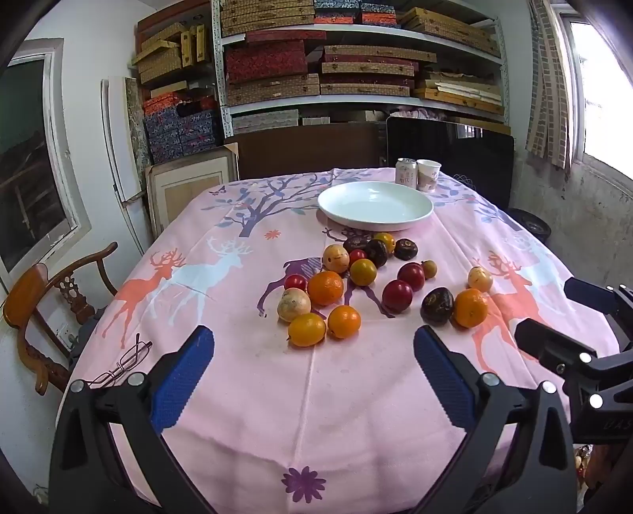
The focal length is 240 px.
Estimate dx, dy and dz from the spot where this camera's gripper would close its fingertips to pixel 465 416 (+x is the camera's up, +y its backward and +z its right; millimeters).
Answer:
(-16, 75, 50)

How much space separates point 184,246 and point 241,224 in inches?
5.54

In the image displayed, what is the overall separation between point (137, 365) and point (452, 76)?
1.98 m

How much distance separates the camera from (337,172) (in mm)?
797

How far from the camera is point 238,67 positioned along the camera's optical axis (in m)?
0.94

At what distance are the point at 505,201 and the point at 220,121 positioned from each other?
1.98 m

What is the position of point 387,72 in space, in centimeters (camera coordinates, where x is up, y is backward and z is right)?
(105.8, -102.1, 42.4)

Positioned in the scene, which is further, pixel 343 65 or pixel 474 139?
pixel 474 139

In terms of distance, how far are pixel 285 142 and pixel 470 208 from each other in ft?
3.56

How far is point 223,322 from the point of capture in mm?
290

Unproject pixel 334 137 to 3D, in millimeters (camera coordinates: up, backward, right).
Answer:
(700, -1258, 127)

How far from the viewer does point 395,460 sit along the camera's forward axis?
14.0 cm

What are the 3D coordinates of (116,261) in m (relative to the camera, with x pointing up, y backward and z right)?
(-0.007, -1.071, -1.137)

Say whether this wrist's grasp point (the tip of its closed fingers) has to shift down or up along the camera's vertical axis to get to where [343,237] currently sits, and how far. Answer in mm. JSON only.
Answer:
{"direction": "up", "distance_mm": 78}

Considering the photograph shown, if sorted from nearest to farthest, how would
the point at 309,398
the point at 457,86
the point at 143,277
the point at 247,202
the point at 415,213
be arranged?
the point at 309,398 < the point at 143,277 < the point at 415,213 < the point at 247,202 < the point at 457,86

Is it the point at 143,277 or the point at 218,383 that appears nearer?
the point at 218,383

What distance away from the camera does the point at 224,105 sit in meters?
1.14

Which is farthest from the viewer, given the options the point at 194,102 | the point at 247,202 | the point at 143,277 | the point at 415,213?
the point at 194,102

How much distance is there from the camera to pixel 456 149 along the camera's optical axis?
46.11 inches

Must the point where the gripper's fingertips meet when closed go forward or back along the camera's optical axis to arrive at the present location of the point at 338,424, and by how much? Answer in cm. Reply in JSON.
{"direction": "forward", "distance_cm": 4.7}

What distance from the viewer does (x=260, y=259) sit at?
411 millimetres

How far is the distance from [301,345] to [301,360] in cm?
1.6

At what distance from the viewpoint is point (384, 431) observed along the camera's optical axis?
6.50 inches

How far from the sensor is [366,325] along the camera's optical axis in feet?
0.91

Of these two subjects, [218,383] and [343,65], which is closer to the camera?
[218,383]

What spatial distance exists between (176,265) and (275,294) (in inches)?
8.20

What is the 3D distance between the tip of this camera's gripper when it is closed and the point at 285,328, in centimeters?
16.2
